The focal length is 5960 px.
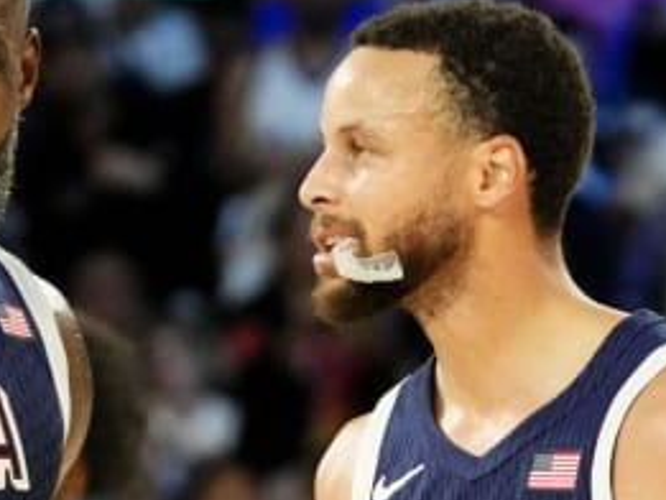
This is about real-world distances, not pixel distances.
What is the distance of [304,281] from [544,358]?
13.1 meters

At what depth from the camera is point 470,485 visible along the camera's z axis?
8843 mm

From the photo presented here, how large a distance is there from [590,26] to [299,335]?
4045mm

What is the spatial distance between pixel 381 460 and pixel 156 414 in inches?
463

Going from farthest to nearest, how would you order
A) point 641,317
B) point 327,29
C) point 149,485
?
point 327,29 > point 149,485 > point 641,317

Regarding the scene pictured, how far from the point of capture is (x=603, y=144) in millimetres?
23996

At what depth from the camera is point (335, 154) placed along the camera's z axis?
9215 mm

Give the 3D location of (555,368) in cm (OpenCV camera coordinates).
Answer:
(33, 18, 888)

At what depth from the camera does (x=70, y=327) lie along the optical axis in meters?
9.41

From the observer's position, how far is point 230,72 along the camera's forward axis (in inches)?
939

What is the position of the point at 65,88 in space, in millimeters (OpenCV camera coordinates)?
(-1047, -633, 23282)

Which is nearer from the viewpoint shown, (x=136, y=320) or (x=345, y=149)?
(x=345, y=149)

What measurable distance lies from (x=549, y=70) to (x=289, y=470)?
11.4m

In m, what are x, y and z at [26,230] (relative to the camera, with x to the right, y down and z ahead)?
(-1.15, -0.07, 22.44)

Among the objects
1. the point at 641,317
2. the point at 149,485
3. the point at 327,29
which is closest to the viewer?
the point at 641,317

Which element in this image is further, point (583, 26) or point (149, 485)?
point (583, 26)

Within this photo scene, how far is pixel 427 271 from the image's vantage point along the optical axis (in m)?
9.12

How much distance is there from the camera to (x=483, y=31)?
30.2 feet

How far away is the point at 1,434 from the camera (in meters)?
8.63

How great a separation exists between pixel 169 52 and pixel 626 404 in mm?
15841

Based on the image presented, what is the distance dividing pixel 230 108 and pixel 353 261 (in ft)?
47.9

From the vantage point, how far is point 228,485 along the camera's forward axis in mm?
18972

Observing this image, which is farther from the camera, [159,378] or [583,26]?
[583,26]
